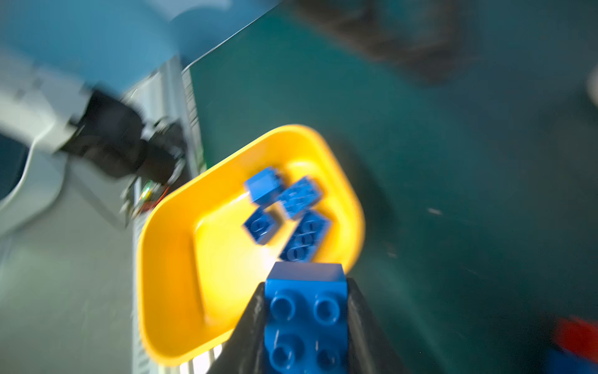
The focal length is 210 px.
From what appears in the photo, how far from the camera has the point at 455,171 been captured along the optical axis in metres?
0.231

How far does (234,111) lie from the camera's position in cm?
38.3

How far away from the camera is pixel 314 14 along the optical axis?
411 mm

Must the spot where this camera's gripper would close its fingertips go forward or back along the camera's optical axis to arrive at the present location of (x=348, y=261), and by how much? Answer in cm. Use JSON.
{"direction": "forward", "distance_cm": 8.1}

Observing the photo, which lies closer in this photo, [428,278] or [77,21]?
[428,278]

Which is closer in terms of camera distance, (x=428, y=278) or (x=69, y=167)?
(x=428, y=278)

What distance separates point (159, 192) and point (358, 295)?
1.189 feet

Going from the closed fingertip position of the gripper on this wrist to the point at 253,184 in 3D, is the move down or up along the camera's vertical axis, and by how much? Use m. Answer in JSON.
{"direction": "up", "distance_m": 0.035}

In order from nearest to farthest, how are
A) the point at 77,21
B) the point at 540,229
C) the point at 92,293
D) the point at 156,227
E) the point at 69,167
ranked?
the point at 540,229 → the point at 156,227 → the point at 92,293 → the point at 77,21 → the point at 69,167

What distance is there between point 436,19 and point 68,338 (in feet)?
2.317

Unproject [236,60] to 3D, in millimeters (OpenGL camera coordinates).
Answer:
(-134, 218, -441)

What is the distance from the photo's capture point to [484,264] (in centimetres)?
19.4

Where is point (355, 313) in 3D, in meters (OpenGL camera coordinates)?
(0.019, -0.046, -0.073)

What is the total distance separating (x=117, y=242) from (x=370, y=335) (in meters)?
0.443

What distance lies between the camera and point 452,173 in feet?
0.759

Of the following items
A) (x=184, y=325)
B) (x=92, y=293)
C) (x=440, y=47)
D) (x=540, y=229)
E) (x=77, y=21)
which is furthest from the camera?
(x=77, y=21)

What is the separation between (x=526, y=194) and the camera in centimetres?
20.4

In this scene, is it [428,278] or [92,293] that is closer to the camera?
[428,278]

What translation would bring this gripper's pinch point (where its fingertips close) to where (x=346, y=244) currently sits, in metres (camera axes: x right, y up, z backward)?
(0.053, -0.025, -0.139)

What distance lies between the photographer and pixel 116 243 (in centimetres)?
35.2

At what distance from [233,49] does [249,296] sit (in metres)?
0.452

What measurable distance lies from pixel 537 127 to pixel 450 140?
0.260ft

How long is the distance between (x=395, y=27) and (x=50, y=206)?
75.6 centimetres

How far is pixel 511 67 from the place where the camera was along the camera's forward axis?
0.252 metres

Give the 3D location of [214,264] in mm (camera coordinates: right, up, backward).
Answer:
(-114, -117, -279)

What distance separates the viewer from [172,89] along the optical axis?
1.545ft

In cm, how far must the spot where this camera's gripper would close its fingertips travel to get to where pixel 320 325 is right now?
2.0
